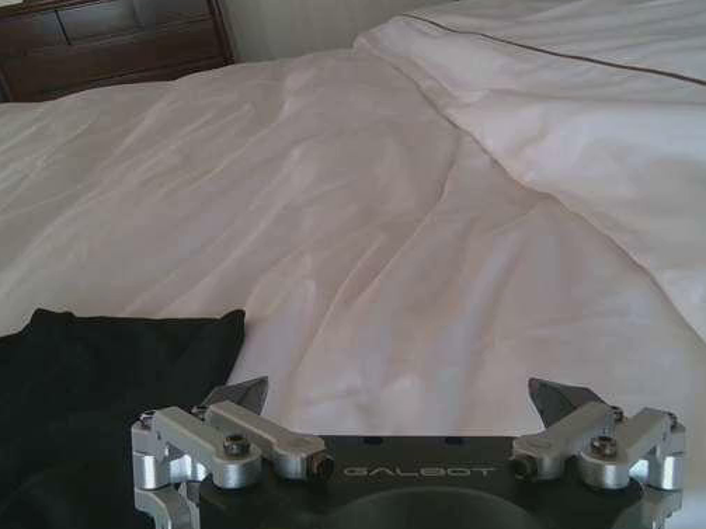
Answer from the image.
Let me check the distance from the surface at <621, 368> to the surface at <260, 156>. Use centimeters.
53.4 cm.

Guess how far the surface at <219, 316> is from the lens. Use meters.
0.431 m.

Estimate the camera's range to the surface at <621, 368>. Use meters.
0.304 m.

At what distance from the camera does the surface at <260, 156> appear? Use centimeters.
71.9 cm.

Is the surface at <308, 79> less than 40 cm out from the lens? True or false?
False.

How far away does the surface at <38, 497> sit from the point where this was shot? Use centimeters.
28.7 cm.

